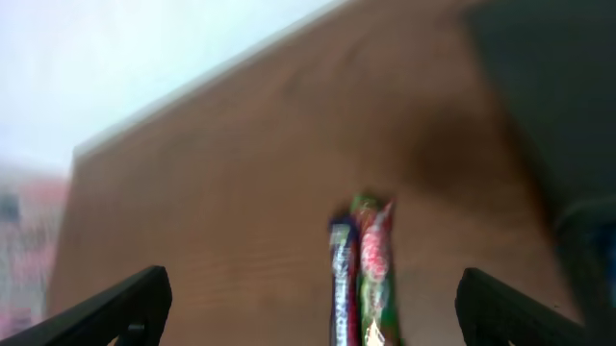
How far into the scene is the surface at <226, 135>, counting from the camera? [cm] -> Looks like 43.8 cm.
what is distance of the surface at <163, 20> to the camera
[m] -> Looks like 0.445 m.
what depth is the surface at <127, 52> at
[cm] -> 48.4 cm from the camera.
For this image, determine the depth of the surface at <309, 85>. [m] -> About 0.393 m.
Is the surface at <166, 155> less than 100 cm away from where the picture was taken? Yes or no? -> Yes
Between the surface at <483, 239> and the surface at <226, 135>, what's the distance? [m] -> I get 0.336 m.
